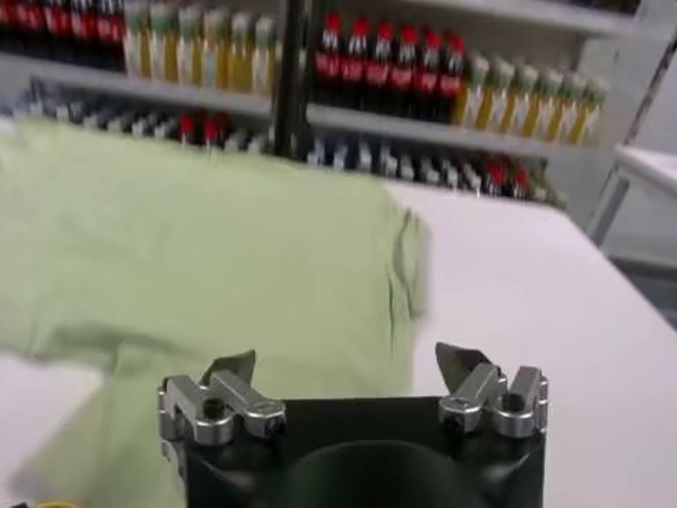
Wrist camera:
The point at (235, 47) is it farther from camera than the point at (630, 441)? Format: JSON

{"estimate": true}

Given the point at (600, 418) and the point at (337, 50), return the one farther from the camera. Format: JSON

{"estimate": "point at (337, 50)"}

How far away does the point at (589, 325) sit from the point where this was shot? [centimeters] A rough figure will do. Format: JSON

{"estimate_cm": 48}

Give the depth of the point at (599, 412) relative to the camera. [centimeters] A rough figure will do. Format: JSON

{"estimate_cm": 37}

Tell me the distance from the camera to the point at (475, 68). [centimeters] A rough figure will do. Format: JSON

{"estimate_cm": 128}

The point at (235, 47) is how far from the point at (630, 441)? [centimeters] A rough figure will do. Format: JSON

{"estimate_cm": 125}

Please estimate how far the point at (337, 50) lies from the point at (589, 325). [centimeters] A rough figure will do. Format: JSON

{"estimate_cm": 102}

